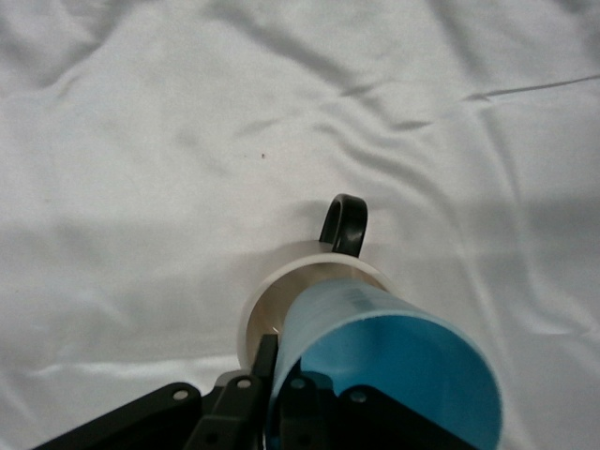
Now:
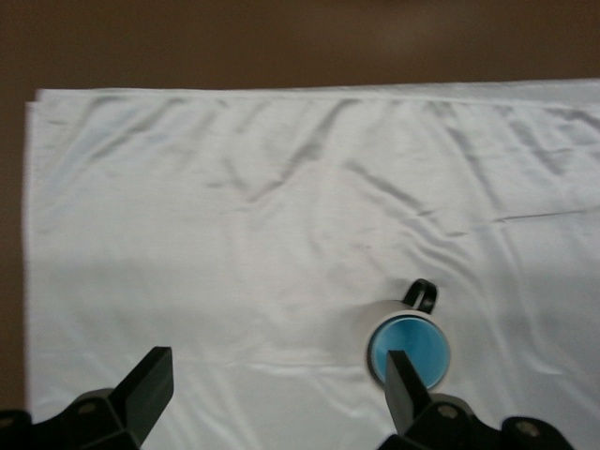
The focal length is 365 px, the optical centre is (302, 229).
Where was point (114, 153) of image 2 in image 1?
out of view
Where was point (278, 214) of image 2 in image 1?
[97, 106]
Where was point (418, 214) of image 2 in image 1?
[345, 93]
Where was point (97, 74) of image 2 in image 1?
out of view
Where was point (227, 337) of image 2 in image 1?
[35, 326]
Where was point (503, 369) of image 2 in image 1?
[486, 335]
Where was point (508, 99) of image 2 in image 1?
out of view
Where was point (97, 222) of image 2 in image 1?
out of view
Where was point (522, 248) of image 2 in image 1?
[515, 143]
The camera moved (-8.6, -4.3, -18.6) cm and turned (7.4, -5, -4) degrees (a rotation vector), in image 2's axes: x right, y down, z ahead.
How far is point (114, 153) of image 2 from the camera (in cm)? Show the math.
Same point in image 1: out of view, so can't triangulate
Depth by eye ≈ 46.8 cm
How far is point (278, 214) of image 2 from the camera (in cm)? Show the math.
Same point in image 1: (97, 106)
Lens distortion: small
With the camera's turn undone = (97, 106) rotated by (-7.4, 5, 4) degrees = (150, 149)
Shift in x = 150 − 278 = -128 px
Pixels from centre = 150 − 302 = -152 px
Depth = (focal length × move right − pixels from centre × move ahead) ÷ shift = (365 × (-8.6) − (-152) × (-18.6)) ÷ (-128) = (-3139 − 2827.2) ÷ (-128) = -5966.2 ÷ (-128) = 46.6 cm
